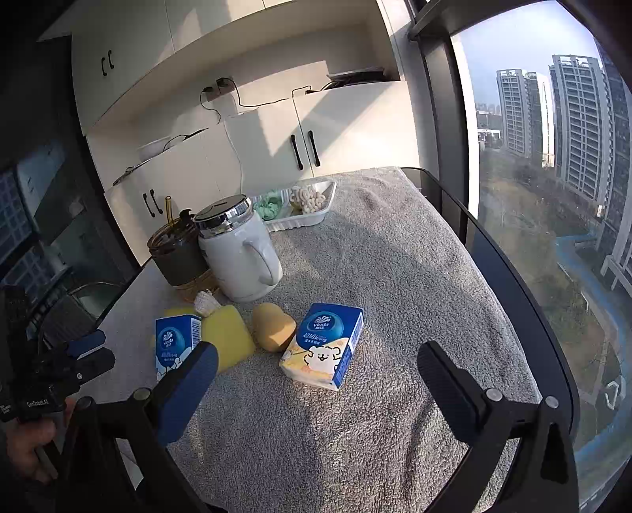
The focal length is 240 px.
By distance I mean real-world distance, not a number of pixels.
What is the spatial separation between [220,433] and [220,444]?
0.01 m

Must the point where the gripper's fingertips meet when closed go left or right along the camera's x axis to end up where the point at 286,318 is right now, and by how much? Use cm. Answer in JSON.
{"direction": "left", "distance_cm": 3.0}

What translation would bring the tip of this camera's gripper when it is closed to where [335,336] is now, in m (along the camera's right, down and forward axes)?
(0.015, 0.016, 0.069)

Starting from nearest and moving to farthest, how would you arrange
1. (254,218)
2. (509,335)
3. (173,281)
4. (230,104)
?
(509,335) < (254,218) < (173,281) < (230,104)

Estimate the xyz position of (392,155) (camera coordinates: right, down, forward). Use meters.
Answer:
(0.260, -0.409, 0.733)

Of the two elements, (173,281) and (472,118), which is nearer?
(173,281)

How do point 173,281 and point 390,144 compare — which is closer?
point 173,281

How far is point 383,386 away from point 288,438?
8.7 cm

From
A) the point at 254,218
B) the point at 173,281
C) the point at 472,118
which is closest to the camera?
the point at 254,218

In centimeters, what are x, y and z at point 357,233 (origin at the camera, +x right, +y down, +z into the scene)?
(6.5, -6.5, 38.0)

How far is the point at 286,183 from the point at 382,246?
24.60 inches

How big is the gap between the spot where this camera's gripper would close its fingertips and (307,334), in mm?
80

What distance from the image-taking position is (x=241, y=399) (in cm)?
19.4

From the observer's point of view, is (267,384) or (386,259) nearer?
(267,384)

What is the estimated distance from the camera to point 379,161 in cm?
75.7

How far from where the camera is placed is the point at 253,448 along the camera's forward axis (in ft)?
0.50

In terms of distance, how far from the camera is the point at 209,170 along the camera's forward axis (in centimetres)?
83.0

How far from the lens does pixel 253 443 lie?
0.16 meters

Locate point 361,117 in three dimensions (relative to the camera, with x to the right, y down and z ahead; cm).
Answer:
(14.6, -51.6, 66.9)

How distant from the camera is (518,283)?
219mm

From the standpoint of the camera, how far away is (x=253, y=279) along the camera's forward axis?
0.948 feet

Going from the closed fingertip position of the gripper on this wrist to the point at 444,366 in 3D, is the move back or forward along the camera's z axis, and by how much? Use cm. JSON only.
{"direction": "back", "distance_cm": 4.9}

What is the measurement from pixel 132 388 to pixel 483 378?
0.38 metres

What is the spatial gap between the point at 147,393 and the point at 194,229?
0.27 m

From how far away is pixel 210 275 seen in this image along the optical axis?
325mm

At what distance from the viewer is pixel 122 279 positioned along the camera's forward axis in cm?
112.3

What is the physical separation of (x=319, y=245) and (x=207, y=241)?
0.18 m
